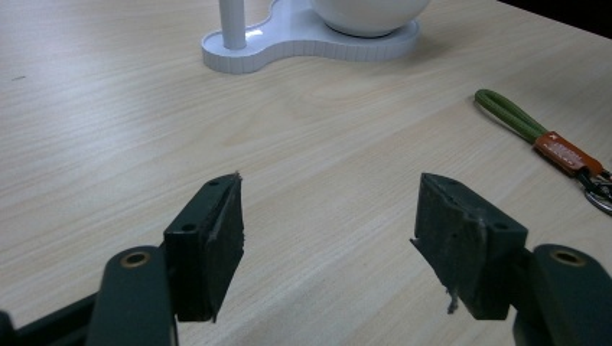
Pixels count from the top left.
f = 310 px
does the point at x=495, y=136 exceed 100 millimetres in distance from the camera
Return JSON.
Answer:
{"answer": true}
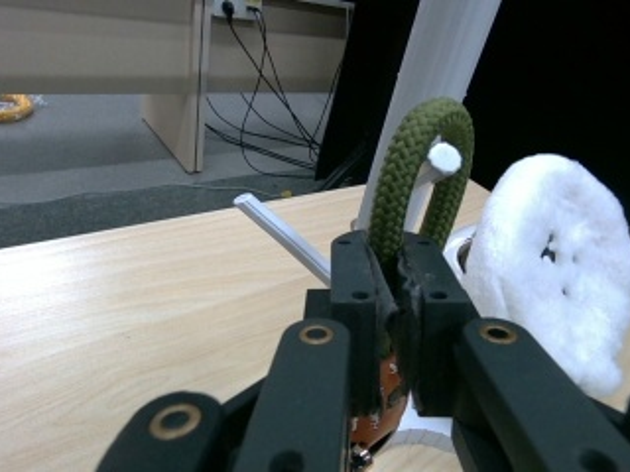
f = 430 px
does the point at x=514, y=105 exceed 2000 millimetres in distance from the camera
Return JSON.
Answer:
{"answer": false}
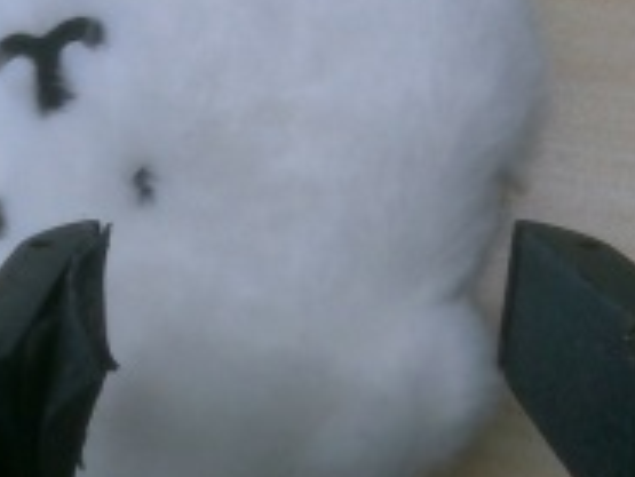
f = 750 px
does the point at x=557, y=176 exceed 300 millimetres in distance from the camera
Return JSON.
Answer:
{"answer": false}
